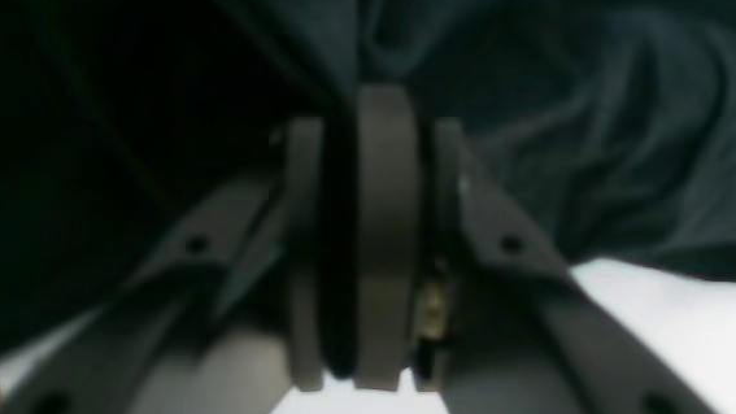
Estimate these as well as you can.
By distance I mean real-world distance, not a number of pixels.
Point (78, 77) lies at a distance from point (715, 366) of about 0.267 m.
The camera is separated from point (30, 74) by 0.147 m.
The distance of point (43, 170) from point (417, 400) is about 0.126 m.
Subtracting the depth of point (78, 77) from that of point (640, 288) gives 0.123 m.
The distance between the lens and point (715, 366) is 0.293 m.
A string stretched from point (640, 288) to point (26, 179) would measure 0.218 m.
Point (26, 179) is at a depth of 0.147 m.
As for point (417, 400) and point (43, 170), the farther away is point (417, 400).
